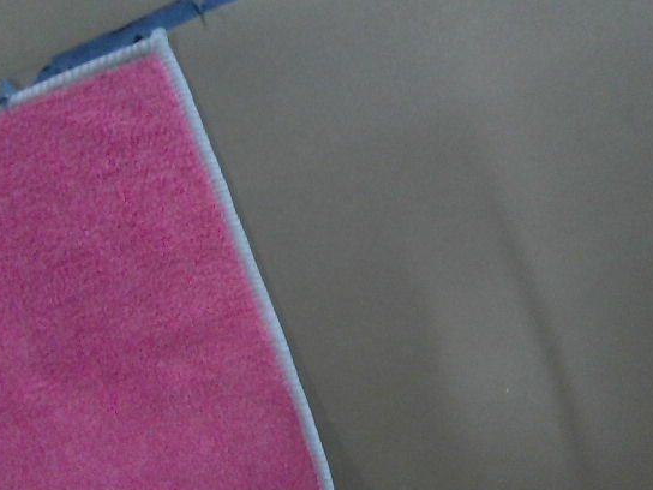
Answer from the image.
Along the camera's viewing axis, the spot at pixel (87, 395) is 0.242 meters out.
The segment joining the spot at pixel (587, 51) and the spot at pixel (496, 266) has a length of 0.093 meters.
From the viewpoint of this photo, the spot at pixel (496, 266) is 0.224 meters away.
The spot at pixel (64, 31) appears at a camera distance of 0.245 meters.
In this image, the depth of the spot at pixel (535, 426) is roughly 0.223 meters.
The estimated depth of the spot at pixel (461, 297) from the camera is 0.226 meters.
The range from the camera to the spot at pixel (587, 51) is 0.221 meters.
